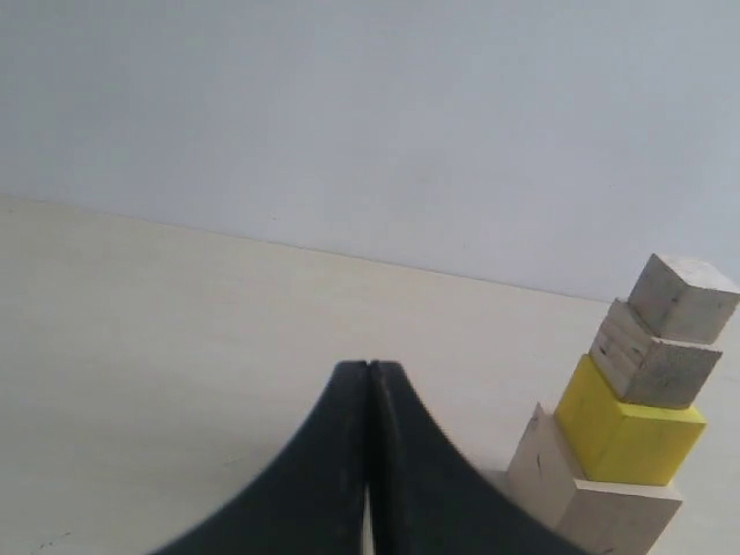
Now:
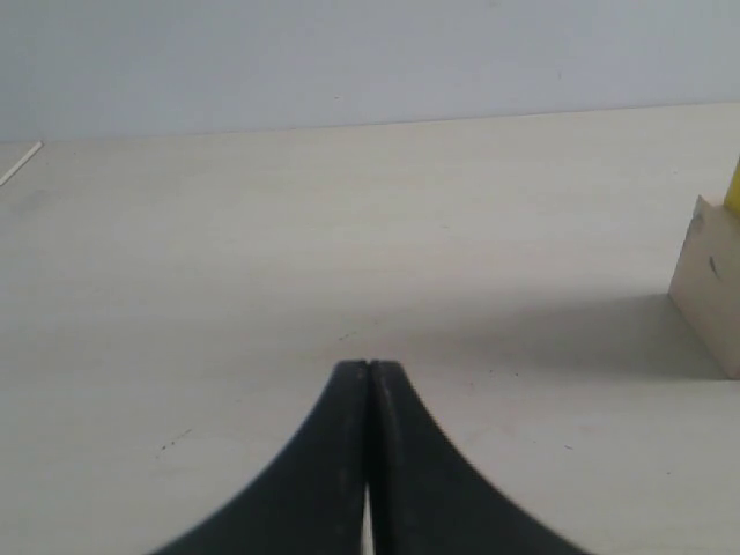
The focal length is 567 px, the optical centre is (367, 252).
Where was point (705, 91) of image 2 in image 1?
[577, 289]
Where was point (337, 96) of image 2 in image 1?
[276, 219]
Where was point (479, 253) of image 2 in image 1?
hidden
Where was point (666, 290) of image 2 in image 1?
[506, 469]
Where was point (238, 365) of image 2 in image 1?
[128, 474]
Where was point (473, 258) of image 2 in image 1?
hidden
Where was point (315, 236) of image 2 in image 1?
[226, 353]
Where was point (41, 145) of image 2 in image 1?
out of view
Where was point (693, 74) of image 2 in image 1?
[569, 273]
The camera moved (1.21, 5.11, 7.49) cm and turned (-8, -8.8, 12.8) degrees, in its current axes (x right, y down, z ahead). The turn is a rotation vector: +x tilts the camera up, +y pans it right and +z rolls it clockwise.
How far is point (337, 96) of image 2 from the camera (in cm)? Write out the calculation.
Same point in image 1: (276, 219)
Lens distortion: small
With the camera's turn undone = (276, 219) rotated by (8, 8.8, -12.8) degrees = (349, 151)
Parallax in y = 151 - 96 = 55 px
Pixels from centre = 151 - 252 = -101 px
Depth = (focal length · move down - pixels from centre · move ahead) / parallax = (567 · 5.11 - (-101) · 7.49) / 55 = (2897.37 - (-756.49)) / 55 = 3653.86 / 55 = 66.4 cm
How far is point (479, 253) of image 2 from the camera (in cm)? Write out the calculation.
Same point in image 1: hidden, so can't triangulate
Estimated depth ≈ 45.4 cm
